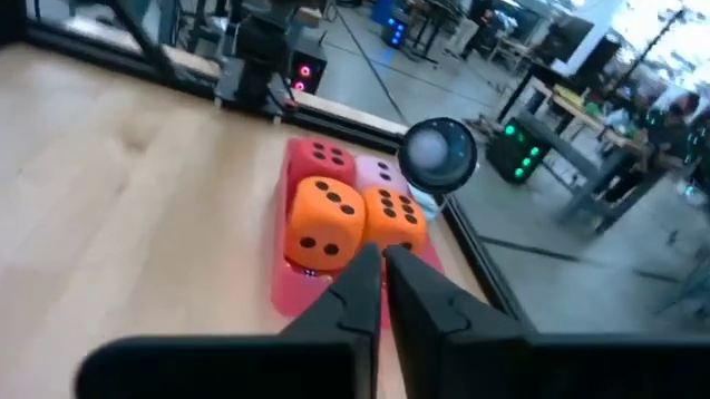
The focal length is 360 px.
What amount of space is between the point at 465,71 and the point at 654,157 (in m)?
3.13

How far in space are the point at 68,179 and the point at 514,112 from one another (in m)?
4.29

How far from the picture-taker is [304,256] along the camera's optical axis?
37.4cm

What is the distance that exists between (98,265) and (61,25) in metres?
0.53

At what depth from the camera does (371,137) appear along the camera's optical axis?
753 millimetres

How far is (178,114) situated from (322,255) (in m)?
0.37

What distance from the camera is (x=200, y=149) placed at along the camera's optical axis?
0.52 meters

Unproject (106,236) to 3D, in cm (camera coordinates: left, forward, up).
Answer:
(23.9, 34.4, -3.6)

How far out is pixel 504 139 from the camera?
350.8 cm

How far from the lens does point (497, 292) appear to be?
0.50 m

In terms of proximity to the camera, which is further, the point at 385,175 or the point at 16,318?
the point at 385,175

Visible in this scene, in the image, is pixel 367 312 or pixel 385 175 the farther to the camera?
pixel 385 175

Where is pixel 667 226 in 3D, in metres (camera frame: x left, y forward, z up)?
(-3.596, 4.169, -0.316)

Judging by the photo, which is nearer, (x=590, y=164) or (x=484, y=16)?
(x=590, y=164)

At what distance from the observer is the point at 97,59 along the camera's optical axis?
58.4 centimetres

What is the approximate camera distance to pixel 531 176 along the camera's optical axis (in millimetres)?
3661

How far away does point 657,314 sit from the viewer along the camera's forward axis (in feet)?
8.05

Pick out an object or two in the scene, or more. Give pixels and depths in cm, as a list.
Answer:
- white cup [438, 154]: 51.2 cm
- red tray [290, 291]: 34.8 cm
